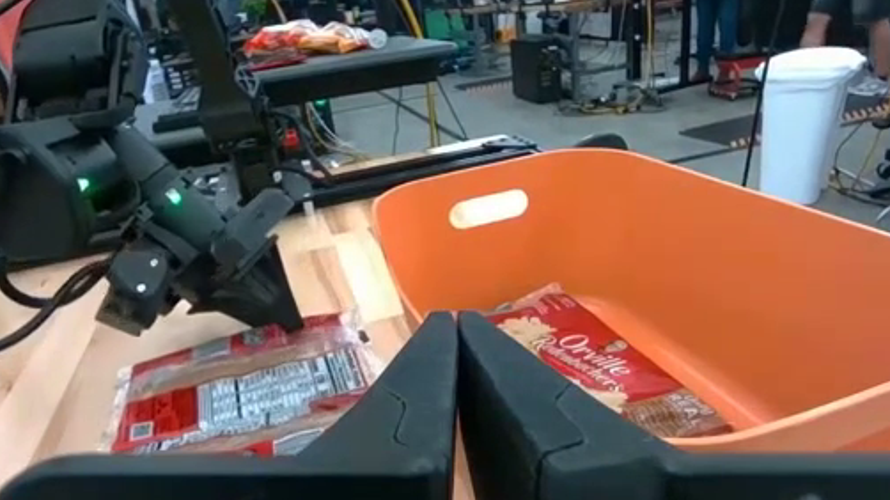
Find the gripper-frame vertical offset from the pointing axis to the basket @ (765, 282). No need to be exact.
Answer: It's 7 cm down.
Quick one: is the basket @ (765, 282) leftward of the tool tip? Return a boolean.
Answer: False
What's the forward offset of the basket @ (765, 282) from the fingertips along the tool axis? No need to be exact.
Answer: 17 cm more.
